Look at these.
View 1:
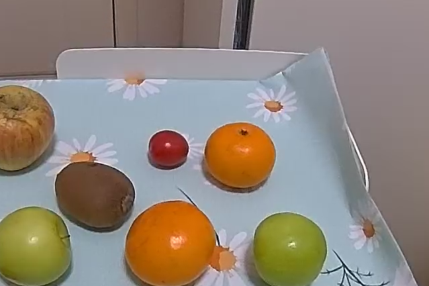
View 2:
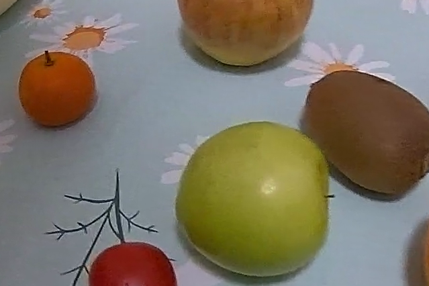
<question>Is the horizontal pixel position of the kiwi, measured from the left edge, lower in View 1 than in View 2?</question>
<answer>Yes</answer>
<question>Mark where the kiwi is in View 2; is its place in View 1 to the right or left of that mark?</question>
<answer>Left</answer>
